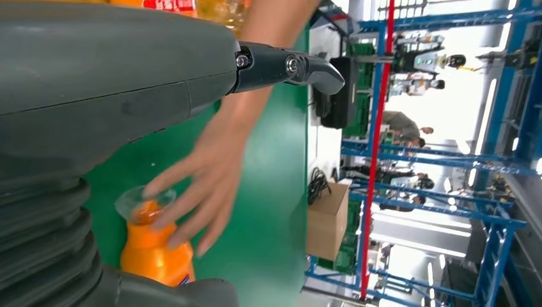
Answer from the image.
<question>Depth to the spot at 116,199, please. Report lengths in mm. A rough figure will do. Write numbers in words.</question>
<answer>three hundred twenty millimetres</answer>
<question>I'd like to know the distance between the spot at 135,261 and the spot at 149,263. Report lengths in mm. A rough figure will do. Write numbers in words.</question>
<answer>seventeen millimetres</answer>
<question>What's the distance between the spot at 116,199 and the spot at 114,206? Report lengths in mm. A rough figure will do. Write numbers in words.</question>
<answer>eight millimetres</answer>
